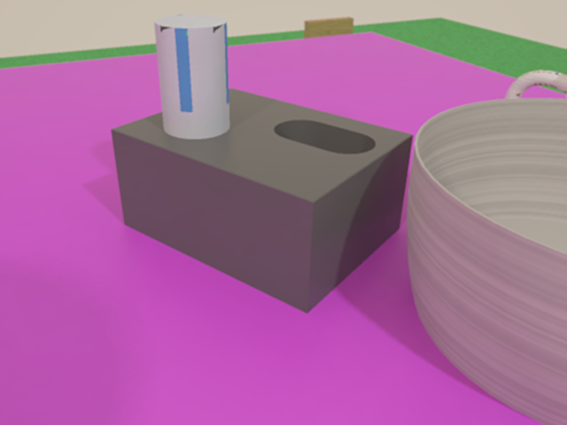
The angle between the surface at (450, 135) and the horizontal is 89°.
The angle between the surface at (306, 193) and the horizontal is 1°.
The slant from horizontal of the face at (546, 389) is 78°.
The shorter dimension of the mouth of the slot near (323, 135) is 3.1cm.
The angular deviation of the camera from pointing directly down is 60°.
